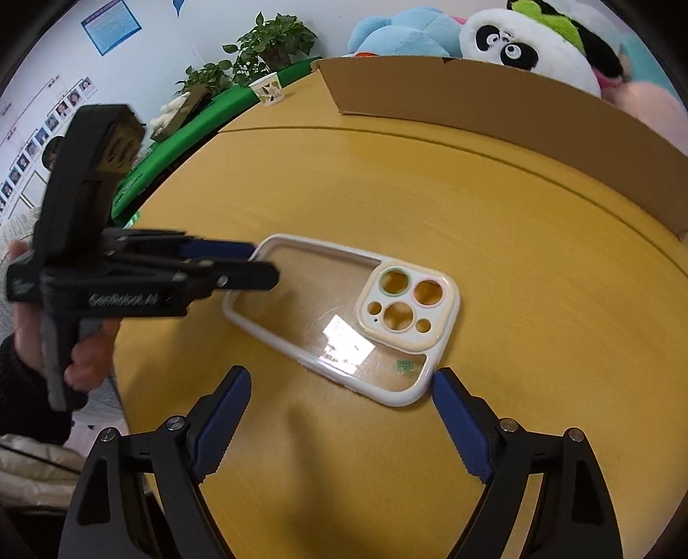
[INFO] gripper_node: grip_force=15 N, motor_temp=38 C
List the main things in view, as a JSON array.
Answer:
["phone case", "table", "grippers", "hand", "cardboard box", "plush toys", "plants", "cup", "wall pictures"]
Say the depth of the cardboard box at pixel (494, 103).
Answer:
Approx. 17.2 centimetres
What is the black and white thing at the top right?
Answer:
It is a plush panda toy.
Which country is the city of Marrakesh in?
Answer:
Marrakesh is in Morocco.
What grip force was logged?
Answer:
The logged grip force was 15 N.
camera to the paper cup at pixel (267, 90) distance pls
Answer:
Approx. 45.7 centimetres
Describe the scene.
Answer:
A clear phone case with a pale border lies on a yellow tabletop, with dark gripper jaws reaching in from the bottom and a second, hand-held gripper at the left. Behind it are a cardboard box of plush toys, some green plants and a wall with pictures on it.
